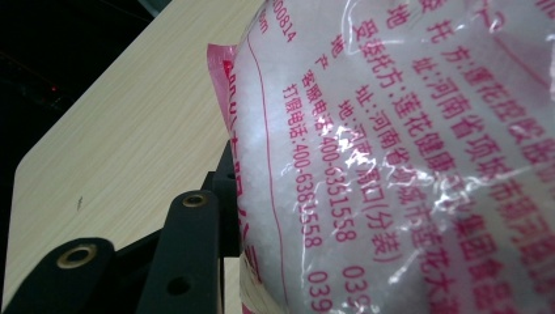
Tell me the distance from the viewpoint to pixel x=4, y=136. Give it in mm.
1108 mm
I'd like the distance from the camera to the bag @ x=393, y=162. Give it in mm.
61 mm
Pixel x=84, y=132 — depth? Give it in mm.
358 mm
